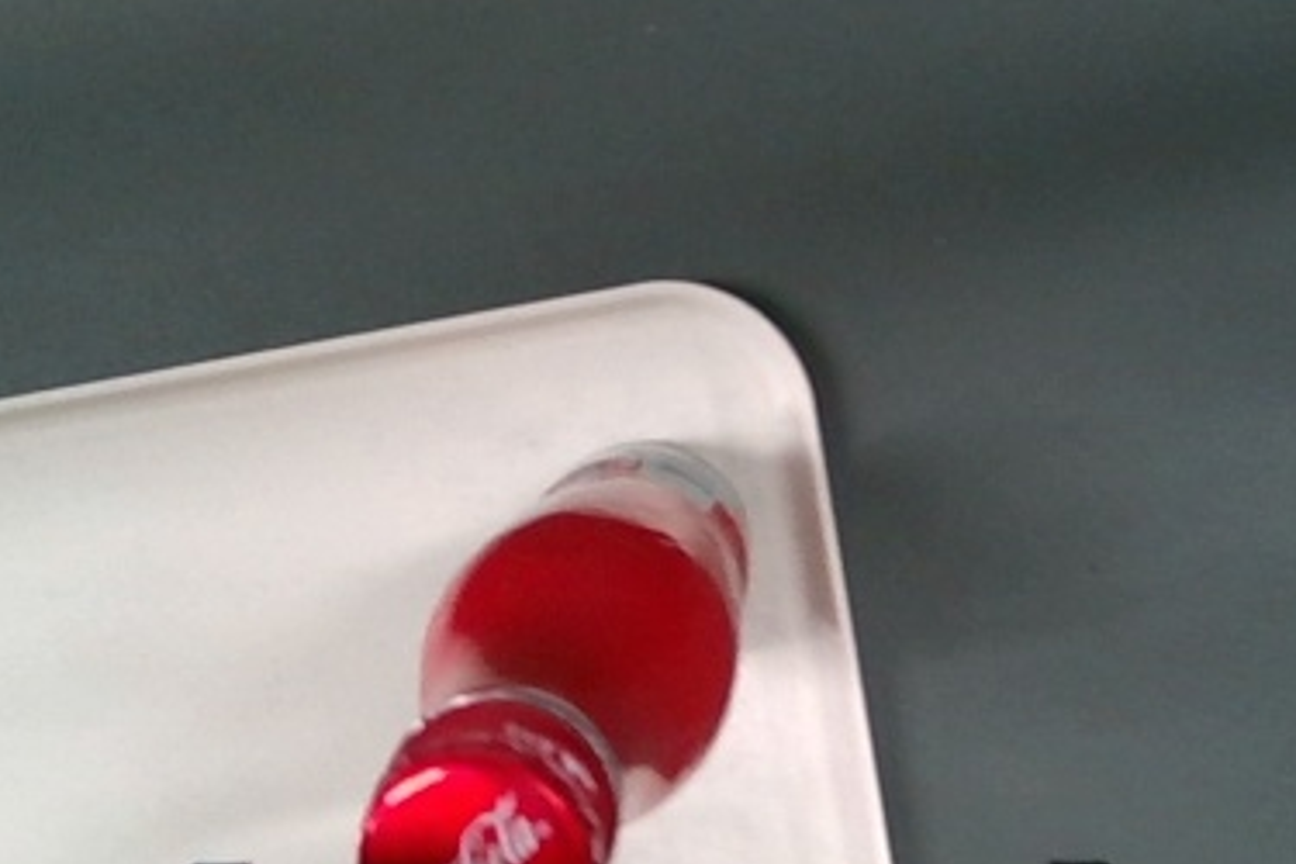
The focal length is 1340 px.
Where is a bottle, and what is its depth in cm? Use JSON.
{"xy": [578, 658], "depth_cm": 19.2}
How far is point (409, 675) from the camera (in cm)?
32.7
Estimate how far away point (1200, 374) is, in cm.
31.9
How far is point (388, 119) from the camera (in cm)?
31.5
